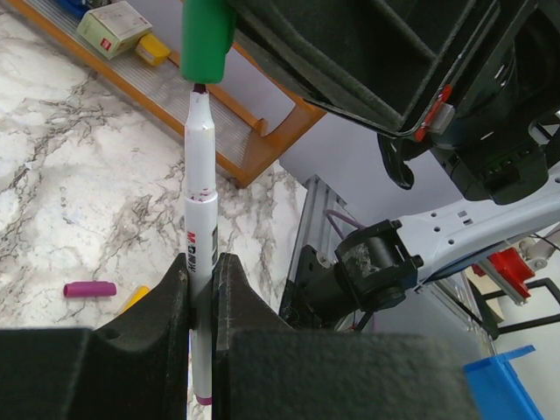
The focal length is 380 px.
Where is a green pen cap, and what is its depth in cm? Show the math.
Position in the image: (206, 39)
Opposite edges: (181, 41), (232, 43)
Apparent size = √((232 − 181)² + (43 − 41)²) = 51 px
Real size ≈ 1.2 cm
Distance = focal length × real size / apparent size = 380 × 1.2 / 51 = 8.9 cm
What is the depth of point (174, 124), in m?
0.52
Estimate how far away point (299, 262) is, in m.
0.54
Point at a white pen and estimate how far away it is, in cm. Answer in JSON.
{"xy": [201, 219], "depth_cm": 11.0}
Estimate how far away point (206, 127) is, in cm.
9.9
